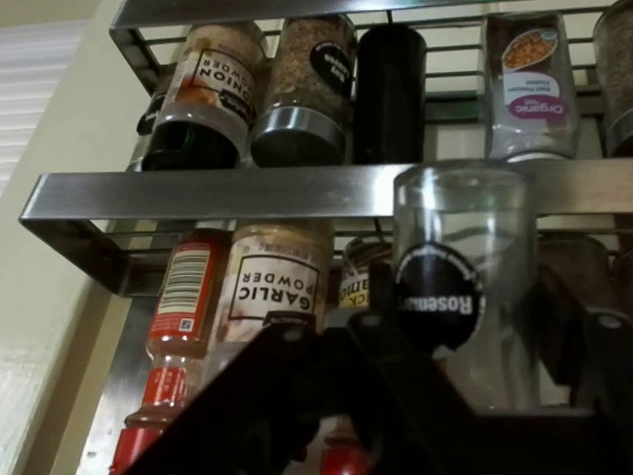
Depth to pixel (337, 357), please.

11.9 centimeters.

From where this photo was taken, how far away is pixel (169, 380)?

22.0 centimeters.

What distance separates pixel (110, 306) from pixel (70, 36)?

42.1 centimeters.

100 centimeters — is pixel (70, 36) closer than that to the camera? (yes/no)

Yes.

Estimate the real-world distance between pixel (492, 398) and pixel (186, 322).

13.6 centimeters.

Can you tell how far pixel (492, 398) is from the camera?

14.2 centimeters.

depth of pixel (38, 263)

30.3 centimeters.

